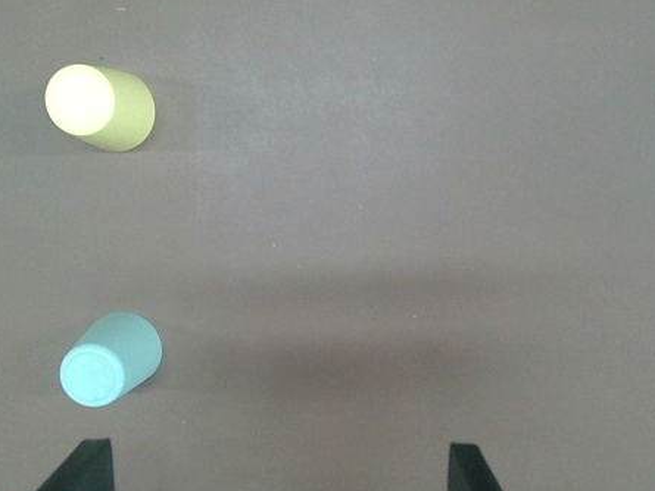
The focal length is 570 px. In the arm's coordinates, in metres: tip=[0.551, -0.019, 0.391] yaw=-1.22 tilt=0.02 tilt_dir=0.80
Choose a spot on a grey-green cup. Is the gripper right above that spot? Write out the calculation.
Grey-green cup: pixel (111, 357)
Where the gripper would land: (313, 271)
Error right in the image ~ -0.173 m
Error up in the image ~ -0.062 m
Image right, in the arm's axes = (cos(yaw), sin(yaw)) = (cos(-1.22), sin(-1.22)) = (0.344, -0.939)
Image up, in the arm's axes = (-sin(yaw), cos(yaw)) = (0.939, 0.344)
Move = error right * image right + error up * image up = -0.173 * (0.344, -0.939) + (-0.062) * (0.939, 0.344) = (-0.118, 0.141) m
Target = tip + move = (0.551, -0.019) + (-0.118, 0.141) = (0.433, 0.122) m
Length of the move = sqrt((-0.118)**2 + 0.141**2) = 0.184 m
Lined up (within 0.02 m)? 0.184 >= 0.02, so no
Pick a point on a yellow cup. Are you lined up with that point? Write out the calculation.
Yellow cup: pixel (102, 108)
Where the gripper would land: (313, 271)
Error right in the image ~ -0.166 m
Error up in the image ~ 0.146 m
Image right, in the arm's axes = (cos(yaw), sin(yaw)) = (cos(-1.22), sin(-1.22)) = (0.344, -0.939)
Image up, in the arm's axes = (-sin(yaw), cos(yaw)) = (0.939, 0.344)
Move = error right * image right + error up * image up = -0.166 * (0.344, -0.939) + 0.146 * (0.939, 0.344) = (0.080, 0.206) m
Target = tip + move = (0.551, -0.019) + (0.080, 0.206) = (0.631, 0.187) m
Length of the move = sqrt(0.080**2 + 0.206**2) = 0.221 m
Lined up (within 0.02 m)? 0.221 >= 0.02, so no
